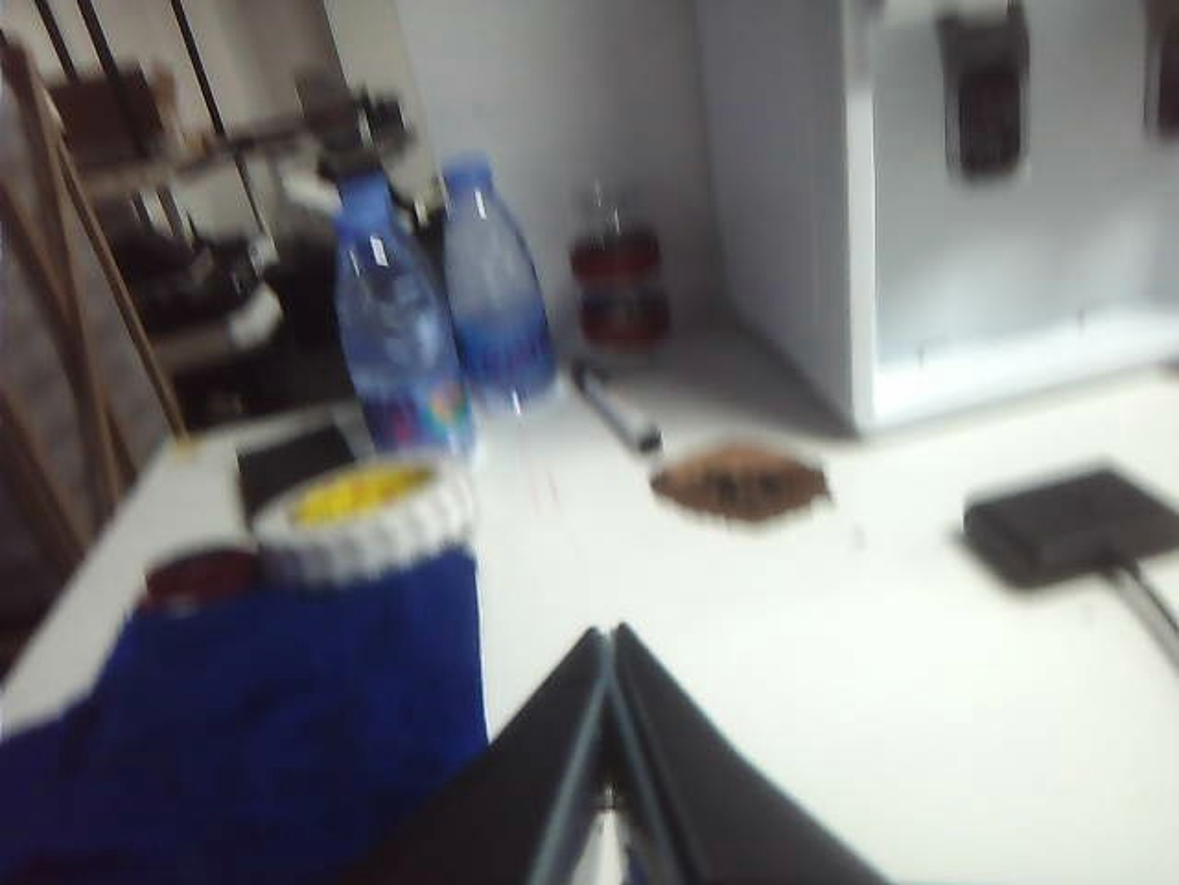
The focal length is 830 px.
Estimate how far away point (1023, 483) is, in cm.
41.7
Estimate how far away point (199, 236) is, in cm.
333.5
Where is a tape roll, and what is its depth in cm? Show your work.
Location: (365, 520)
Edge pixels: (260, 550), (471, 491)
Size in pixels = √((471 − 260)² + (550 − 491)²) = 219 px
Actual size ≈ 10.9 cm
Distance from the camera = focal length × actual size ÷ size in pixels = 830 × 10.9 ÷ 219 = 41.3 cm
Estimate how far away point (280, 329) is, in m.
3.096
